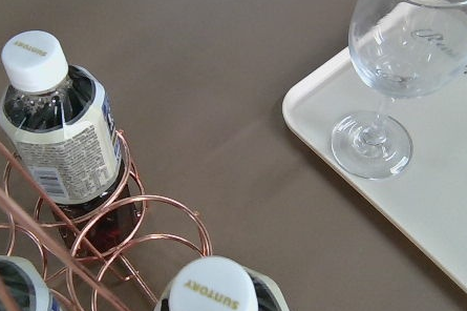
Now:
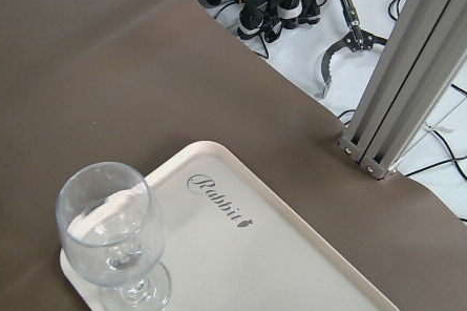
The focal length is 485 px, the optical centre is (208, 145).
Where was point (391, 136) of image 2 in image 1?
out of view
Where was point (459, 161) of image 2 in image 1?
out of view
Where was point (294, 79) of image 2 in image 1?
out of view
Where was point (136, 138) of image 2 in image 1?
[341, 1]
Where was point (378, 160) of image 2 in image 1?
out of view
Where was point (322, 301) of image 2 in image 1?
out of view
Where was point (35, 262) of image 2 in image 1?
[250, 119]
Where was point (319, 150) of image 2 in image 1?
out of view
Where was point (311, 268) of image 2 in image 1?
out of view
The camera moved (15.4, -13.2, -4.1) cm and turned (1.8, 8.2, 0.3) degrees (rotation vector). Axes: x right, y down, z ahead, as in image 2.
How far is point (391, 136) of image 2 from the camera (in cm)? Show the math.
In image 1: out of view, so can't triangulate
Depth by eye ~ 50.2 cm
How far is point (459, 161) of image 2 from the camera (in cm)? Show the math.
In image 1: out of view, so can't triangulate
Depth by eye ~ 70.3 cm
